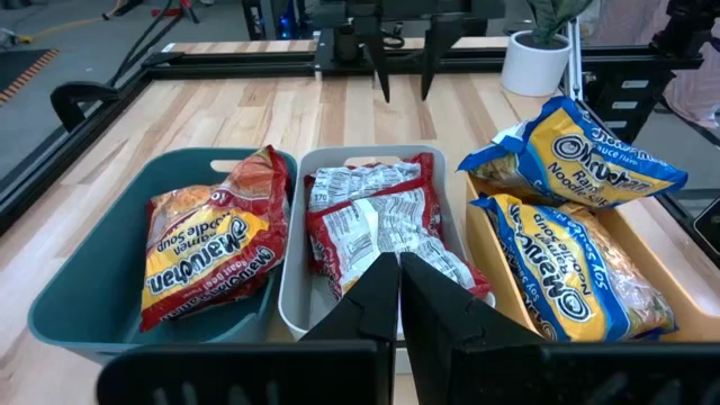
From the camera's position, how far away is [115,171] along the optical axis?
466 millimetres

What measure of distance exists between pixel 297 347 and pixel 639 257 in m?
0.341

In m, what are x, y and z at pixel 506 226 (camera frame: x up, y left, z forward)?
(-0.015, -0.107, 0.272)

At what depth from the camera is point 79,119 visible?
1.862 feet

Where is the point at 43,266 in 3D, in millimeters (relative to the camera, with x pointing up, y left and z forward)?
(-59, 317, 357)

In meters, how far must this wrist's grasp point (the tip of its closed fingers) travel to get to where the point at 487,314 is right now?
0.044

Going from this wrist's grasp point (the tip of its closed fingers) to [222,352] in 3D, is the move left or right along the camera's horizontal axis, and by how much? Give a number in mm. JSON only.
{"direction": "left", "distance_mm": 24}

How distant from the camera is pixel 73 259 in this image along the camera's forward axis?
0.264 meters

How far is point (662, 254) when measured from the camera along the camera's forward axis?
1.141 ft

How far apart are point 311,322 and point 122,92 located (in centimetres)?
52.7

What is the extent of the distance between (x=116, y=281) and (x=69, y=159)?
0.282m

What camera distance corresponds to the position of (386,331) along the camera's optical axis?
2.42 inches

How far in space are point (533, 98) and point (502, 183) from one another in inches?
14.16

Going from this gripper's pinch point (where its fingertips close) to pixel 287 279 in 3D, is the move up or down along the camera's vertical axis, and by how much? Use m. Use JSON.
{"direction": "down", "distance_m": 0.033}

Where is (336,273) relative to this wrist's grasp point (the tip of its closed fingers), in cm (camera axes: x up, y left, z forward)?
(-3.2, 3.0, 16.8)

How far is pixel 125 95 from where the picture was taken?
59.0 cm

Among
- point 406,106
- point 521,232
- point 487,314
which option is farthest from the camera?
point 406,106

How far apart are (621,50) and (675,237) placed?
495mm

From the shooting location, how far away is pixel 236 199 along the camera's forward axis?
0.286 metres

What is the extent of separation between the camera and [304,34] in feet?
8.180

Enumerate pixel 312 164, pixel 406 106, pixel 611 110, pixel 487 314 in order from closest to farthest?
pixel 487 314
pixel 312 164
pixel 406 106
pixel 611 110

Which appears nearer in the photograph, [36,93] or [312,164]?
[312,164]

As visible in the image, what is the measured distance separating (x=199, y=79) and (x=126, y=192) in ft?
1.358

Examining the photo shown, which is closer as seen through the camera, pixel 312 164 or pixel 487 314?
pixel 487 314

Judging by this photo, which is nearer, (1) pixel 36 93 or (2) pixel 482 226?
(2) pixel 482 226

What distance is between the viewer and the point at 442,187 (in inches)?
13.47

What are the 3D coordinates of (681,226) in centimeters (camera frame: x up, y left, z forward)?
(-2.1, -32.8, 37.2)
